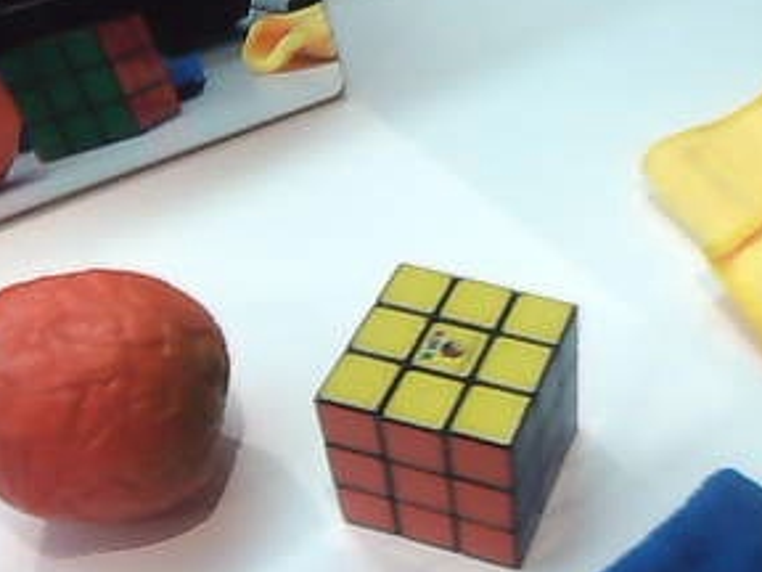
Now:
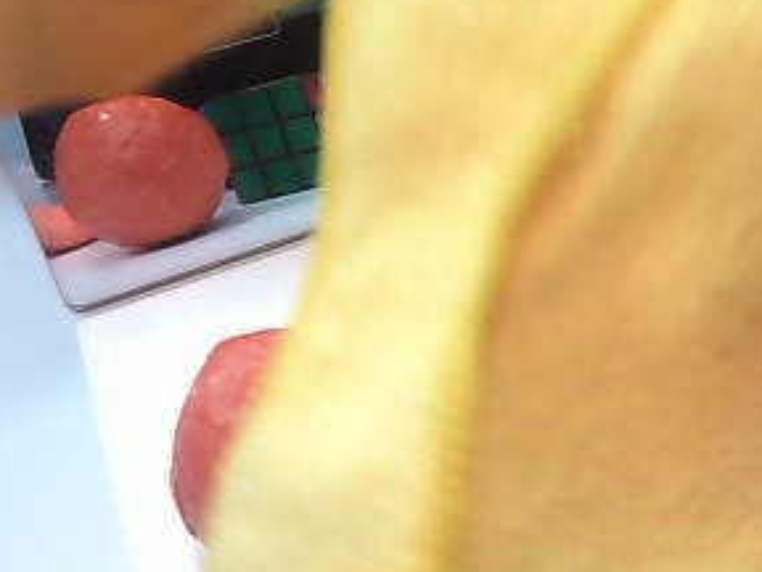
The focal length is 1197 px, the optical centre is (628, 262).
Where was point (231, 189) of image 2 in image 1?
[28, 147]
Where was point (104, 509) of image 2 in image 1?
out of view
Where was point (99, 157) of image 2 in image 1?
out of view
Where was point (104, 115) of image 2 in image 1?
out of view
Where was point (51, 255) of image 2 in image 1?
out of view
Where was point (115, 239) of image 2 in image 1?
out of view
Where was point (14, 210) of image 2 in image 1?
out of view
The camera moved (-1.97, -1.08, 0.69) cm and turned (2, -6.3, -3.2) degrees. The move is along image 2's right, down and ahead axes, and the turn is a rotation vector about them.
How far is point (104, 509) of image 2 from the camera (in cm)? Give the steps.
Match in image 1: out of view, so can't triangulate
Depth ~ 37.9 cm
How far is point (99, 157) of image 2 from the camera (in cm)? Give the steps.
Match in image 1: out of view, so can't triangulate
Depth ~ 42.8 cm
